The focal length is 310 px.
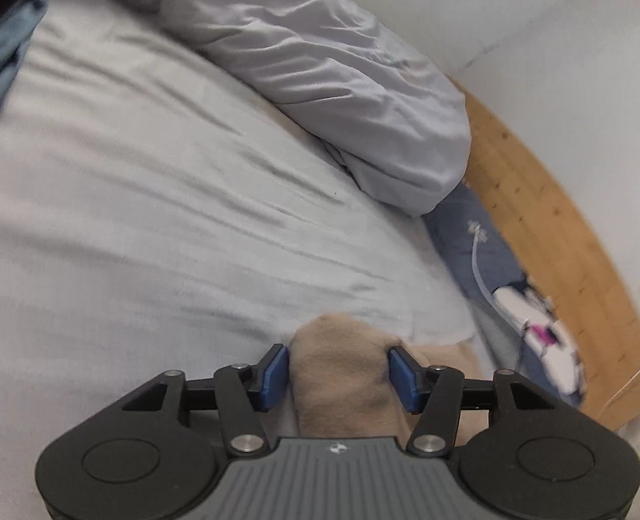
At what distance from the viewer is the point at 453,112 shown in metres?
0.68

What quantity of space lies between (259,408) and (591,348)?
93.6 cm

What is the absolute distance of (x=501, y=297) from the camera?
0.55 meters

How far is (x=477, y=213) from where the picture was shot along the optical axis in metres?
0.72

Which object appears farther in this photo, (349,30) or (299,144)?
(349,30)

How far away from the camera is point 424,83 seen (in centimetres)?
63.1

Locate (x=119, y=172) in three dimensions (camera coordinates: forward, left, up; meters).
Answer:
(0.143, 0.113, 0.051)

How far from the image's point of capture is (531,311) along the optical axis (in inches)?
20.73

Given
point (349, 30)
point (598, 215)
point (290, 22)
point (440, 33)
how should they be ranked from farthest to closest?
point (440, 33) > point (598, 215) > point (349, 30) > point (290, 22)

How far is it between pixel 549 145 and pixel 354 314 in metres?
1.07

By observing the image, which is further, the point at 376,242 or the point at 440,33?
the point at 440,33

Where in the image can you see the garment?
[341,373]

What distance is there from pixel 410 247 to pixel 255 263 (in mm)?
352

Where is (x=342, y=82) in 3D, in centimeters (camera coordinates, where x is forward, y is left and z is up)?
(41.0, -3.0, 26.8)

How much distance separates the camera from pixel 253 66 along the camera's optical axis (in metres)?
0.35

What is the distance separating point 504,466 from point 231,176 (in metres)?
0.24

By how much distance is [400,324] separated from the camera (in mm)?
282

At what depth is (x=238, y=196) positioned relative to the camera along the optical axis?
218 mm
